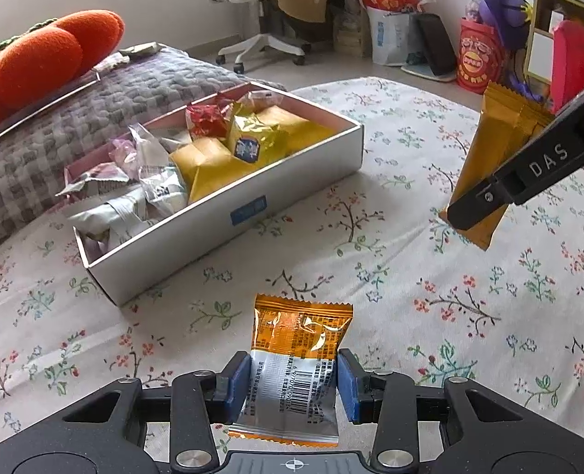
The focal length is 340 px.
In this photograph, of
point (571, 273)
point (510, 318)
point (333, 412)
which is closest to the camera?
point (333, 412)

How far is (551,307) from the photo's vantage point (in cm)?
19.0

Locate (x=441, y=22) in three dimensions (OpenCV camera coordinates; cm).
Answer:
(73.3, -110.1, 136.5)

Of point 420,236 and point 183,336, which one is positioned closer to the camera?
point 183,336

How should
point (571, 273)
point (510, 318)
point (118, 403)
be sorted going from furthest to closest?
point (571, 273), point (510, 318), point (118, 403)

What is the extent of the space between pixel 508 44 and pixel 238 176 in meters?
1.51

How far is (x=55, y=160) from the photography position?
33.2 cm

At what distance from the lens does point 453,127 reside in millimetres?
390

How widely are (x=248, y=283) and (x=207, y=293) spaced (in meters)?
0.03

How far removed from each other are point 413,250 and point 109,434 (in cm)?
22.6

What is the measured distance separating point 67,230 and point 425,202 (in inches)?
13.71

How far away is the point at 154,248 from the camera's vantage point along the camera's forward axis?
0.22m

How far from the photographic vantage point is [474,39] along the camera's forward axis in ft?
3.86

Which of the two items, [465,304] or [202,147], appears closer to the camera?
[465,304]

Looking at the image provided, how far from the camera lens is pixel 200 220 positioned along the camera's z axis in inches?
9.30

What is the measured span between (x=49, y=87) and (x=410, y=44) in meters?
1.62

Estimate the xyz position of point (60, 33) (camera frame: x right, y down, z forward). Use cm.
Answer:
(-33.0, -30.8, 34.8)

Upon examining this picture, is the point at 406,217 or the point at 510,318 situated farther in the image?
the point at 406,217

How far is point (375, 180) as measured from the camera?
12.11 inches

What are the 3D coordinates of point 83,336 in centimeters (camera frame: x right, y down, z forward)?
(-15.4, 6.8, 21.2)

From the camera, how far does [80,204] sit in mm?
233

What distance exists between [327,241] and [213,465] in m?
0.21

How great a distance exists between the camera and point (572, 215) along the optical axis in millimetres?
261
